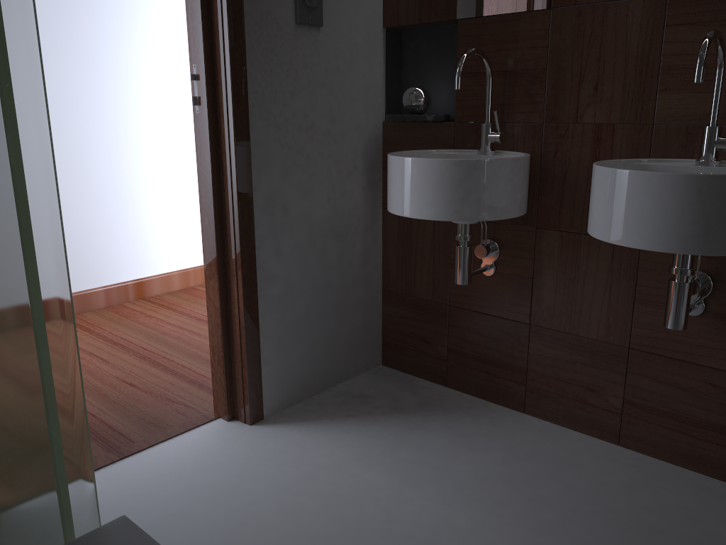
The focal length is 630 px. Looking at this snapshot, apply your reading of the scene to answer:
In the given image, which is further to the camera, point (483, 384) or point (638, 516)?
point (483, 384)

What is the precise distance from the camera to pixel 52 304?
769mm

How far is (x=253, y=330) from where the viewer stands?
6.53ft

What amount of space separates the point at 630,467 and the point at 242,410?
3.91ft

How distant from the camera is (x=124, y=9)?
10.2 ft

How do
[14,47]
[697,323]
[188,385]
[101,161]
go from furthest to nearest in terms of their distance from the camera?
[101,161], [188,385], [697,323], [14,47]

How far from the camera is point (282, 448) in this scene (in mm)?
1908

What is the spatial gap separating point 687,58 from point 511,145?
1.75 ft

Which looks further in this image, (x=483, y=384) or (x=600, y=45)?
(x=483, y=384)

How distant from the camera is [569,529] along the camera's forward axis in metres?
1.54

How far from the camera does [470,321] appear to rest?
2194 millimetres

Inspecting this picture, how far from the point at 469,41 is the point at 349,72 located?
0.41m

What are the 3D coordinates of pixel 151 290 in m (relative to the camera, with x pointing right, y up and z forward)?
(-1.16, -0.10, 3.45)

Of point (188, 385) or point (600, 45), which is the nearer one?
point (600, 45)

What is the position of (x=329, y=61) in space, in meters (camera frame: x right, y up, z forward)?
(-0.11, 0.69, 2.05)

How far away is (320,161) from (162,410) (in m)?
1.00

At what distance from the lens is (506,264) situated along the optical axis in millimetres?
2052

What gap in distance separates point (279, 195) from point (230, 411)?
0.73 m

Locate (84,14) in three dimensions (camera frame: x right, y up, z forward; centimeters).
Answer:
(-132, 122, 297)

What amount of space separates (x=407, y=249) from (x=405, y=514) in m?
1.01

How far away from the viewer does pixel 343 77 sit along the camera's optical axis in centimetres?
211

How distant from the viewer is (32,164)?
28.6 inches

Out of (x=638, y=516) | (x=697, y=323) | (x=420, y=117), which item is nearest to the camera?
(x=638, y=516)
